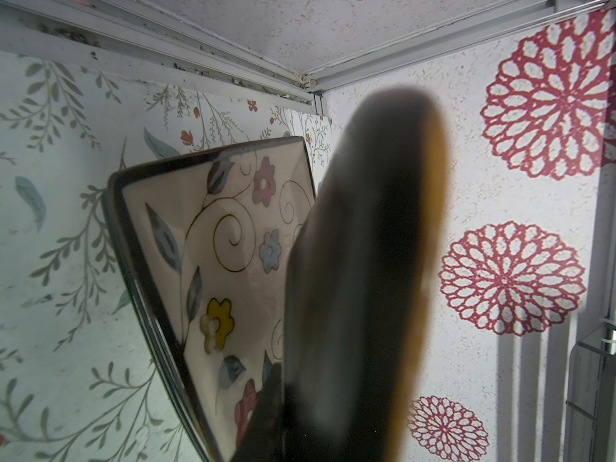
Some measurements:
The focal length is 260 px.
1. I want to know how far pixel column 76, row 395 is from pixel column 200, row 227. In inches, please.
4.1 in
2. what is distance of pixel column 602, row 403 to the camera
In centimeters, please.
34.9 cm
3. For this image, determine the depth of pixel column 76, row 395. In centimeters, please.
13.6 cm
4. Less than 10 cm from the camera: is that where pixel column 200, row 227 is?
No
